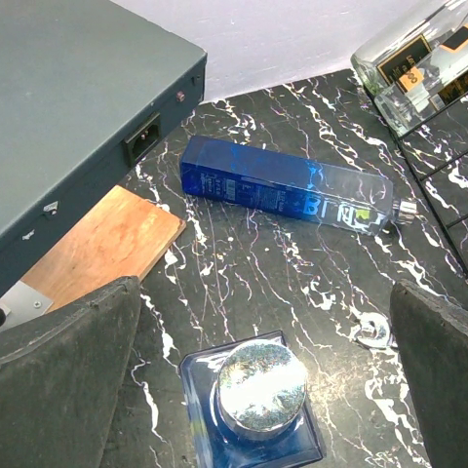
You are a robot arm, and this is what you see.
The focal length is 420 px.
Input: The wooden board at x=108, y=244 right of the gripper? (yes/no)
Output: no
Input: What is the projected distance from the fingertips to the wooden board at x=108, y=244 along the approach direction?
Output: around 24.3 cm
